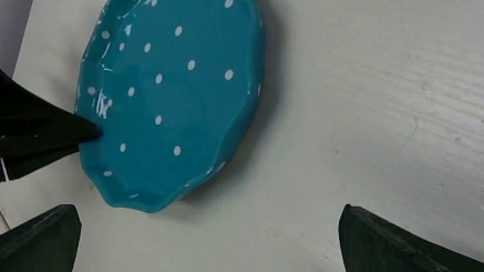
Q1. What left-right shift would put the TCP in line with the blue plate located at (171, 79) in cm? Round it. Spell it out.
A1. three centimetres to the left

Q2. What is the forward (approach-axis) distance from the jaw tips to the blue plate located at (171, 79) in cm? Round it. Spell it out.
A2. seventeen centimetres

